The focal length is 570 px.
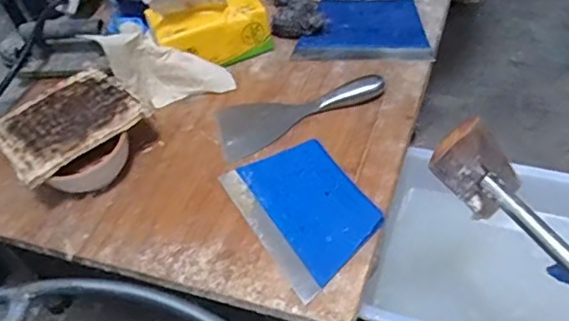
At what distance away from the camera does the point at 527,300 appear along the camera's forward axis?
753 millimetres

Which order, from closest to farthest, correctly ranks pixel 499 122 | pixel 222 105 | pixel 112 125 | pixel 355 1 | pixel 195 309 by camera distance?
pixel 195 309, pixel 112 125, pixel 222 105, pixel 355 1, pixel 499 122

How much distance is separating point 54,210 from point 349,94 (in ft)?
1.271

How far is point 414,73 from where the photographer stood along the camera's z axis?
75.9 cm

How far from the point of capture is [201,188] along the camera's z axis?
0.678 metres

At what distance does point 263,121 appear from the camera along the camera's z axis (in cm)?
73.4

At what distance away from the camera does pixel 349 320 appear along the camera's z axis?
0.551 meters

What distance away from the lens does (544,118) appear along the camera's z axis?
1.421 m

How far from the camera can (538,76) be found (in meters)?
1.503

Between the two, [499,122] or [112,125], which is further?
[499,122]

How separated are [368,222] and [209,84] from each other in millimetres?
310

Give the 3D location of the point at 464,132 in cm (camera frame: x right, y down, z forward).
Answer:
(14.1, -2.2, 44.2)

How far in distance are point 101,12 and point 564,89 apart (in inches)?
45.24

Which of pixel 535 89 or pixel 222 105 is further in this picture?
pixel 535 89

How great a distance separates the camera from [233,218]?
0.647 m

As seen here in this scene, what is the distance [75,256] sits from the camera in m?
0.647

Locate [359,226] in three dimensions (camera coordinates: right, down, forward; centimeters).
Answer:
(8.0, 7.0, 60.6)

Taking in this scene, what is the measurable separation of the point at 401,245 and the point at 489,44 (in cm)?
97.9

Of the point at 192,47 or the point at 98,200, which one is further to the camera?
the point at 192,47

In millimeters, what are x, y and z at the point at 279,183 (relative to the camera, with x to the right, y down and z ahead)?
(-6, 27, 663)

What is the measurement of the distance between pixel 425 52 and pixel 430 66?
3.2 cm

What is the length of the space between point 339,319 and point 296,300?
1.88 inches

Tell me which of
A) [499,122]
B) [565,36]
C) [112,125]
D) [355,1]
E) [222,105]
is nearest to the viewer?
[112,125]
